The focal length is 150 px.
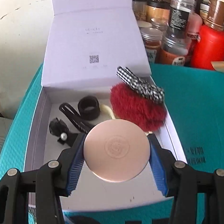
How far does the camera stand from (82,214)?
0.182 m

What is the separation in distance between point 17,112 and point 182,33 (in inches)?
17.90

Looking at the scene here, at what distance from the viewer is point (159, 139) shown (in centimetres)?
25.6

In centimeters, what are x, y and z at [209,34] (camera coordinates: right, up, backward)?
(25.9, 19.6, -28.0)

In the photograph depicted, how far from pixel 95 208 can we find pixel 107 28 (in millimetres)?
371

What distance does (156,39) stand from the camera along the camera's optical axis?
30.9cm

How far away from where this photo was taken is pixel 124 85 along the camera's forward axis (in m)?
0.255

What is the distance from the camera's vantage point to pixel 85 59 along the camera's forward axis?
0.933ft

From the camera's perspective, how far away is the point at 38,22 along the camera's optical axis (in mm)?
384

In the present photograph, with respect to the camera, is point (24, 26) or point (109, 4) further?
point (24, 26)

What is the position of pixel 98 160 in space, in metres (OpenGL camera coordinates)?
(-0.009, -0.035, -0.101)

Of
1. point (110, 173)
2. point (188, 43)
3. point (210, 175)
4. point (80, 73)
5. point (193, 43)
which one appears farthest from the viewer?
point (193, 43)

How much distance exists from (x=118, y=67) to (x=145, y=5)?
10.49 inches

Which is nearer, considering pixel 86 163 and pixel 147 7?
pixel 86 163

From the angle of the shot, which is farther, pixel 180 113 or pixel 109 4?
pixel 109 4

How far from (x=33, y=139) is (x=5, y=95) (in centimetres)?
58.7

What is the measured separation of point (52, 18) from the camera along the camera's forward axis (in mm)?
383

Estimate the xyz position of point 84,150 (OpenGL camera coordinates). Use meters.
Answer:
(-0.021, -0.029, -0.106)

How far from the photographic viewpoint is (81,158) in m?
0.102

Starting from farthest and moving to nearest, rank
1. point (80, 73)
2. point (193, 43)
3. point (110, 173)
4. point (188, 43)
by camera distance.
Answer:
point (193, 43) > point (188, 43) > point (80, 73) > point (110, 173)

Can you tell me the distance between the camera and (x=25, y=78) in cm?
55.3

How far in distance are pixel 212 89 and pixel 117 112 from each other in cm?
27.3

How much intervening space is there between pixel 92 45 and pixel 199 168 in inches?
13.02
